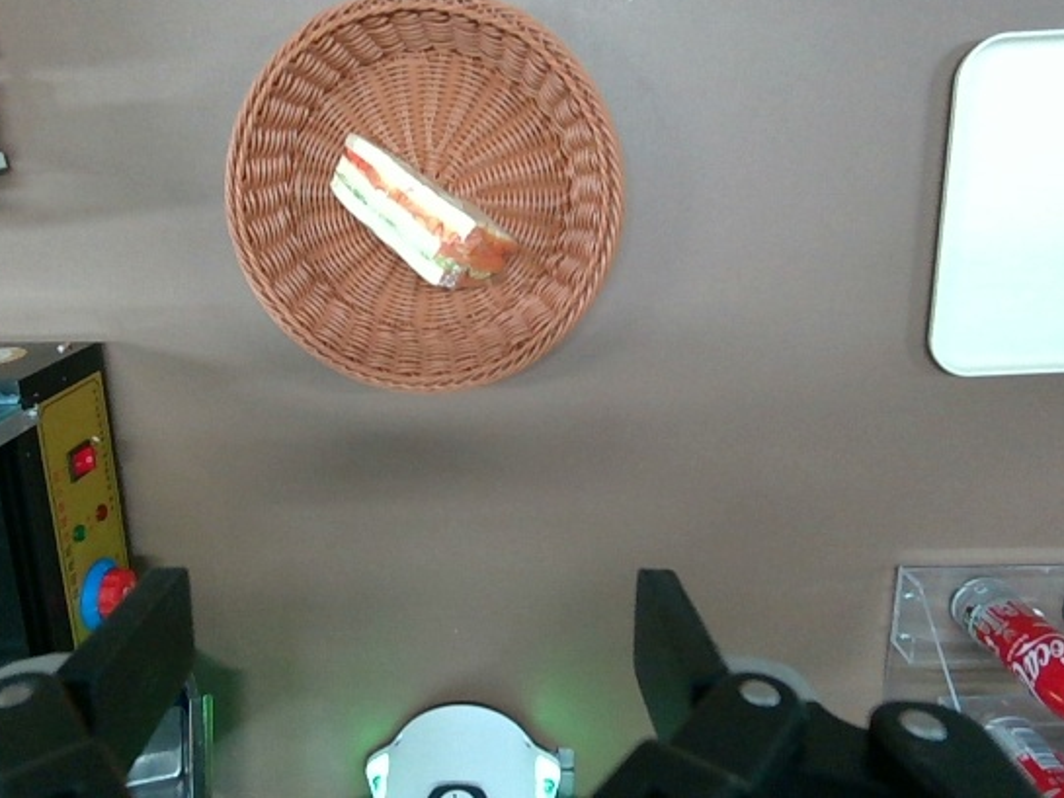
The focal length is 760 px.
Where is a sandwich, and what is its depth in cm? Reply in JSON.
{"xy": [420, 209], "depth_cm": 51.4}
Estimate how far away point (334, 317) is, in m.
0.614
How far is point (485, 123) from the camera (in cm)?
58.4
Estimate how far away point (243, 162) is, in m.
0.561
